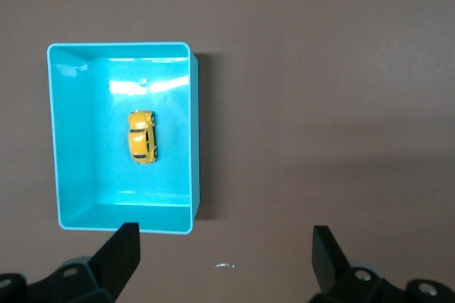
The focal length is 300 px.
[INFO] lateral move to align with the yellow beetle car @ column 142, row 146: 18.7 centimetres left
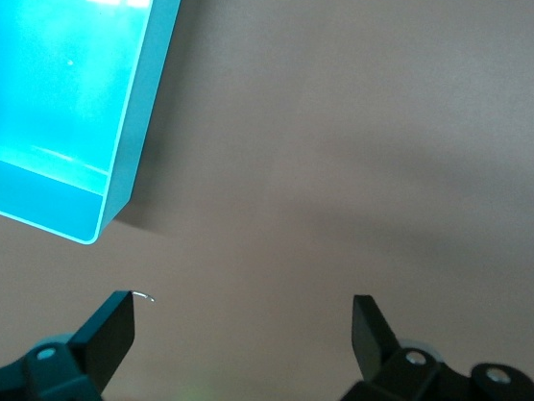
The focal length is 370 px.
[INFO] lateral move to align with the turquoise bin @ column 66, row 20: 22.7 centimetres left
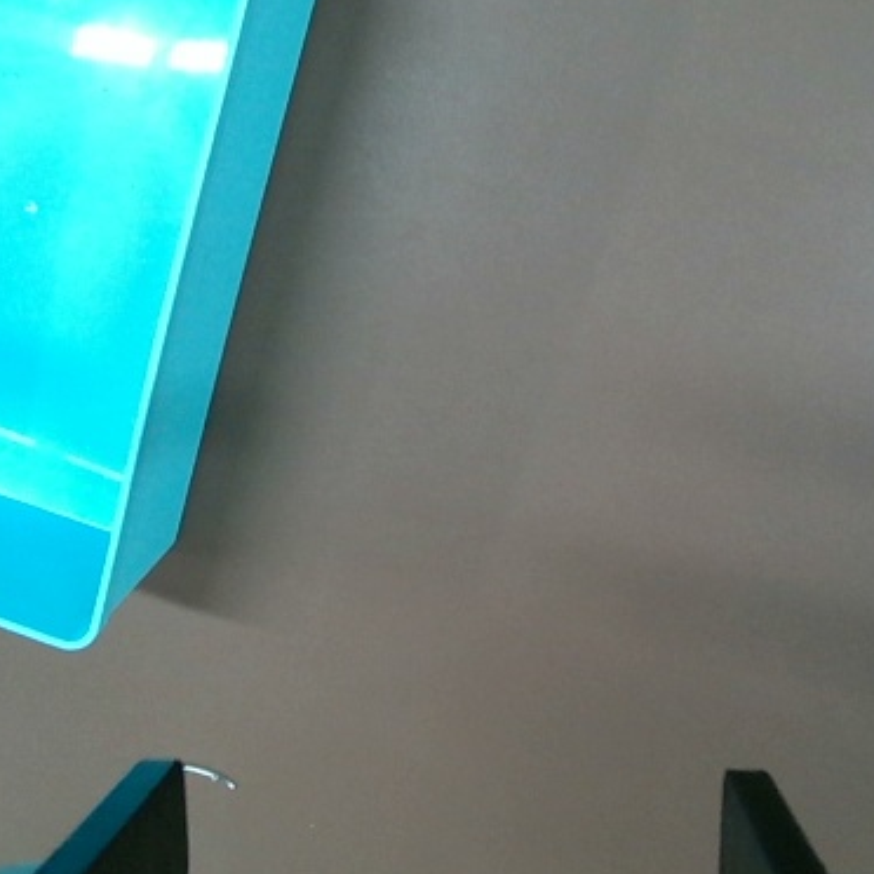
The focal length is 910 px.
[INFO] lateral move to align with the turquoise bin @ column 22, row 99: 22.8 centimetres left
